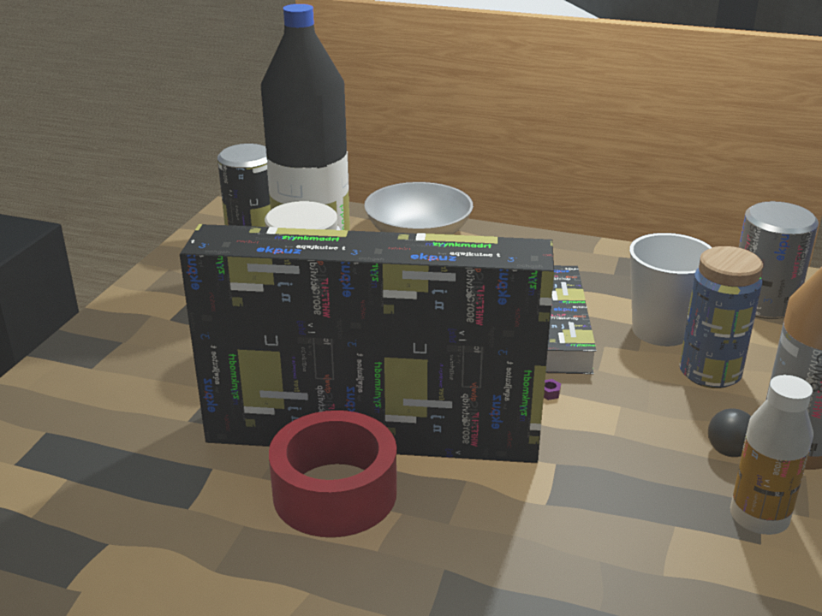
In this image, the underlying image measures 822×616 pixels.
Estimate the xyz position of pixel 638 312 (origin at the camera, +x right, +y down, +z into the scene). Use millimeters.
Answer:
(236, 5, 1021)

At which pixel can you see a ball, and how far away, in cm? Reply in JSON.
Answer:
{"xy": [729, 431], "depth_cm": 84.7}

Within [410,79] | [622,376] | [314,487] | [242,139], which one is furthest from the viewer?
[242,139]

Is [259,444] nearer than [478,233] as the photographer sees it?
Yes

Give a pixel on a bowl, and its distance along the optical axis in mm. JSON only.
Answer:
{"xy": [419, 209], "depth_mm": 1281}

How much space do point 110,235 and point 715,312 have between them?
2525 millimetres

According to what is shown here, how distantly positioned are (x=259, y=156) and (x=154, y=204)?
226.8 cm

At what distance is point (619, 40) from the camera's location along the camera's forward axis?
54.40 inches

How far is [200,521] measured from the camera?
0.802m

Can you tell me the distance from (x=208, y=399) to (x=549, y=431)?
1.015 ft

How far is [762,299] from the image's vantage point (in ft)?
3.466

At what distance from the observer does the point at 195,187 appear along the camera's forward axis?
341.9cm

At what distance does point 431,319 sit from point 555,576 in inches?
8.74

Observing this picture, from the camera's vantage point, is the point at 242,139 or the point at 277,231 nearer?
the point at 277,231

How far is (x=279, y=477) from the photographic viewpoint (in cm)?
77.7

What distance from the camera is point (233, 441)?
883 mm

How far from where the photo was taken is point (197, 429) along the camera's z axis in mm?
905

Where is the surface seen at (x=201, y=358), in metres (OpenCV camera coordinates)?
(-0.179, 0.043, 0.839)

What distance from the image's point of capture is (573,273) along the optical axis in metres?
1.101
